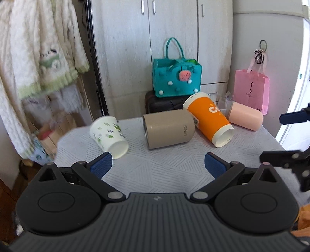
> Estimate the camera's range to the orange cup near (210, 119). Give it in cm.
30.8cm
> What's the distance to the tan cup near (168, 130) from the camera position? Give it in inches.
11.2in
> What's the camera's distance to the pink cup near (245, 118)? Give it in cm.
34.2cm
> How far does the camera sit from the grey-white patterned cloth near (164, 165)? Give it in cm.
27.9cm
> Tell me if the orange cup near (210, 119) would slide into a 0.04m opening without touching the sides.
nope
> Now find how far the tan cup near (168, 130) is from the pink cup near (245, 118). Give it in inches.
9.1in
